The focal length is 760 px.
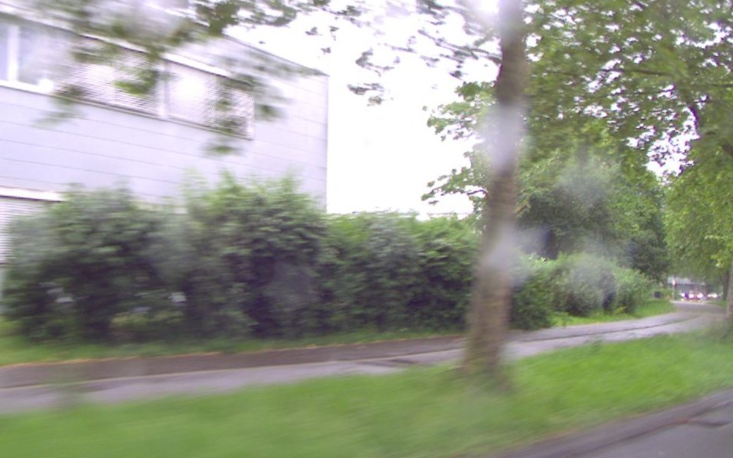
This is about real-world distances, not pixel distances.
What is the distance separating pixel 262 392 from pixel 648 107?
792 inches

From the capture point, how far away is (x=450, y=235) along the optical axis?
73.9 ft

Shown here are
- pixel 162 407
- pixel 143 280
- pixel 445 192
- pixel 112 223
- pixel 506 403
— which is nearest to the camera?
pixel 162 407

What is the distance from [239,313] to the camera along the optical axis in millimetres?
16271

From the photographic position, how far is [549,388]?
33.0 feet

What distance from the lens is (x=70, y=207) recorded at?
1337cm

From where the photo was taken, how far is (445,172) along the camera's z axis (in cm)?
3797

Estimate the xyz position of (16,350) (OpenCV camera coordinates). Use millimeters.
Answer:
(-5767, 1903, 11813)

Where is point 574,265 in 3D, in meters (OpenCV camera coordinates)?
(8.68, 1.58, 34.33)

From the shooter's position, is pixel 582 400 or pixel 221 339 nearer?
pixel 582 400

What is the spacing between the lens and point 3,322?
527 inches

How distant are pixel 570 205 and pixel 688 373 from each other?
3658cm

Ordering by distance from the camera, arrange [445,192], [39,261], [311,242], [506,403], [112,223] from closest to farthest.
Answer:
[506,403] → [39,261] → [112,223] → [311,242] → [445,192]

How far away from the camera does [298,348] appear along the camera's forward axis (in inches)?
630

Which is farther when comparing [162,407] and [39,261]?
[39,261]

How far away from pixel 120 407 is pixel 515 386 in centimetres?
506

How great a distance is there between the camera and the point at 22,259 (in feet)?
41.9

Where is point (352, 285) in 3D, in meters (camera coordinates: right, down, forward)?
(-0.35, 1.31, 18.56)

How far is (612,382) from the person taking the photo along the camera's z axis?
1176 centimetres

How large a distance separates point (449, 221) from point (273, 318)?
336 inches

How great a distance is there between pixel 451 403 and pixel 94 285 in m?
7.47

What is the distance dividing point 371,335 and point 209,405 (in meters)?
11.0

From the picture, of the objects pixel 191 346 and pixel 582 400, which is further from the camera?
pixel 191 346
